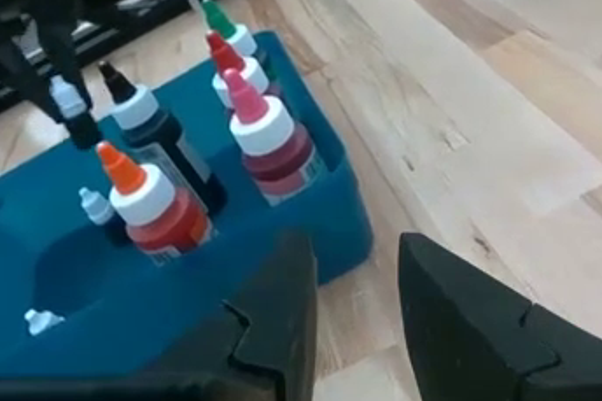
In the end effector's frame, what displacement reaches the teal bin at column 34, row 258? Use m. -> Left 0.21 meters, then down 0.16 meters, then forward 0.27 meters
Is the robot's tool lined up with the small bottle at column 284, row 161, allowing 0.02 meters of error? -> No
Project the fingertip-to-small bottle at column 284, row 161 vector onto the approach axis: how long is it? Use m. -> 0.14 meters
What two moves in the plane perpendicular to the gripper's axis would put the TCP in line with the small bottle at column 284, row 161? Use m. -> Left 0.02 meters, then down 0.04 meters
